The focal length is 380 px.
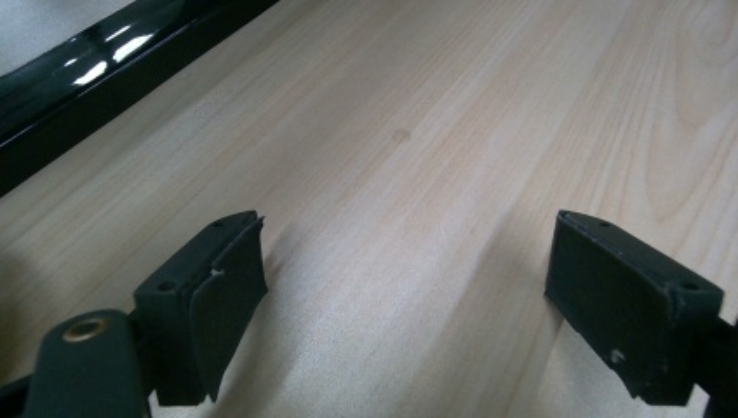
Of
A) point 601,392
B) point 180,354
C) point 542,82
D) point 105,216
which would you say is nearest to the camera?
point 180,354

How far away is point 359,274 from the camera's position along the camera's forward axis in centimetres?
10.4

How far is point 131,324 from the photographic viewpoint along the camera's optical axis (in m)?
0.060

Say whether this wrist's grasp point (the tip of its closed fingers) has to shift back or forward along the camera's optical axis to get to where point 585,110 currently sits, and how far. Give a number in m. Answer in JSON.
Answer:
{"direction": "forward", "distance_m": 0.020}

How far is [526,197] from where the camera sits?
0.116m

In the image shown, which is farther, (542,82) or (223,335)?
(542,82)

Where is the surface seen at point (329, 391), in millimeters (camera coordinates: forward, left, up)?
(90, 10, -44)

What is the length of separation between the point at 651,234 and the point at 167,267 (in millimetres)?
126

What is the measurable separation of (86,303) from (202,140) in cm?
5.9

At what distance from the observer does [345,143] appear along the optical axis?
126 millimetres

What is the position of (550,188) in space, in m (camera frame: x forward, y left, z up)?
(0.118, -0.057, 0.006)

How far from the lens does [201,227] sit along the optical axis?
111mm

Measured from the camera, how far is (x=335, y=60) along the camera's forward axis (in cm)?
14.6

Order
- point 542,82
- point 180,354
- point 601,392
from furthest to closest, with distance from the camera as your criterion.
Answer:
point 542,82 > point 601,392 > point 180,354

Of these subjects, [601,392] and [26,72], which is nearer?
[601,392]

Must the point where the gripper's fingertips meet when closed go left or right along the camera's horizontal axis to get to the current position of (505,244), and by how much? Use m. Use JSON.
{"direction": "right", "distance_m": 0.030}

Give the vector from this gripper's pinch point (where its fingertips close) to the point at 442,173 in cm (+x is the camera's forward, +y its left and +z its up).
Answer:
(0.7, -1.4, 1.9)

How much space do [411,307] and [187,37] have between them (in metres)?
0.126

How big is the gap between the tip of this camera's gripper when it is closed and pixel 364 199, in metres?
0.015

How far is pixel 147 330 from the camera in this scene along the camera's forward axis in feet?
0.199

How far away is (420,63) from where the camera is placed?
0.146 m

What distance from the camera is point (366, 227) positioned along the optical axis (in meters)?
0.111

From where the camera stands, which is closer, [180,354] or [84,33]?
[180,354]

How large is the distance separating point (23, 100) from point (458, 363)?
150 mm

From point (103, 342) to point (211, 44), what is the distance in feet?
0.419

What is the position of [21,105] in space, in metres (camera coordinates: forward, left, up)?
(0.116, 0.108, 0.032)

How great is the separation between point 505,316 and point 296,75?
109 millimetres
